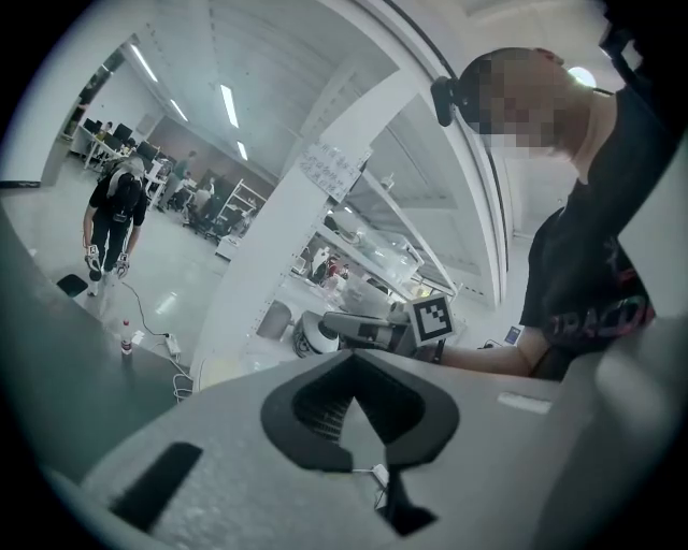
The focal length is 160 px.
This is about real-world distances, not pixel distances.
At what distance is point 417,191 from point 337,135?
210.2 cm

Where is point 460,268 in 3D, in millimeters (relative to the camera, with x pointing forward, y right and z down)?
(3104, 2421, -92)

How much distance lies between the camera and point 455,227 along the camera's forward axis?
2322 millimetres

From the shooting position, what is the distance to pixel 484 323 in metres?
3.511

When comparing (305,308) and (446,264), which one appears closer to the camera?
(305,308)

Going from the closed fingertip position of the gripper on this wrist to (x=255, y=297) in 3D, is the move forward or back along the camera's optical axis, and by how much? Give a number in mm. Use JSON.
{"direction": "forward", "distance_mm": 597}

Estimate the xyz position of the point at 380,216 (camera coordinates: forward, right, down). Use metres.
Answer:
(1.395, 0.282, -0.502)

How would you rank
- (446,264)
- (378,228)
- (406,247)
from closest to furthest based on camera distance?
1. (406,247)
2. (378,228)
3. (446,264)

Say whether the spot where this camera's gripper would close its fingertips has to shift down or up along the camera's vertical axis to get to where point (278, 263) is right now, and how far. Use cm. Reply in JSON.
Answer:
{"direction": "up", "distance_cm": 9.4}

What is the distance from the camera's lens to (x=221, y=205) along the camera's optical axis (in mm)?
3914

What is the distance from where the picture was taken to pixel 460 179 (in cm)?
130.6

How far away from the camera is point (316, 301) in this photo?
1072 mm

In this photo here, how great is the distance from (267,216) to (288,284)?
1.727ft

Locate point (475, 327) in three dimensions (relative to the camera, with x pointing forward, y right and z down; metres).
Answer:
(3.623, 3.450, 1.495)

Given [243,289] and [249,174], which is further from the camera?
[249,174]

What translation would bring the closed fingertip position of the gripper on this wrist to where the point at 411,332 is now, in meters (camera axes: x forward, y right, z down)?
(0.093, 0.076, 0.028)

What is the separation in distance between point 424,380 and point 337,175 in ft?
2.782

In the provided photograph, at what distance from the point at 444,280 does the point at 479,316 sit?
330.2cm

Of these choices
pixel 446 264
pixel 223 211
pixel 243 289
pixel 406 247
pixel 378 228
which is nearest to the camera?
pixel 243 289

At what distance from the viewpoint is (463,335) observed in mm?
3700

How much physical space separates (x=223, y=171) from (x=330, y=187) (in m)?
5.937

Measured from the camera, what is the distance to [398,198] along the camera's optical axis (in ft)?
9.216

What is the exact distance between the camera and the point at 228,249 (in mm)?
3233

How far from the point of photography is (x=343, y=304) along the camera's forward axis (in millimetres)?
1440

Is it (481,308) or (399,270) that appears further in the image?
(481,308)

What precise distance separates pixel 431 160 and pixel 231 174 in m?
5.780

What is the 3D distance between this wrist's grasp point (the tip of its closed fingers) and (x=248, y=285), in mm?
731
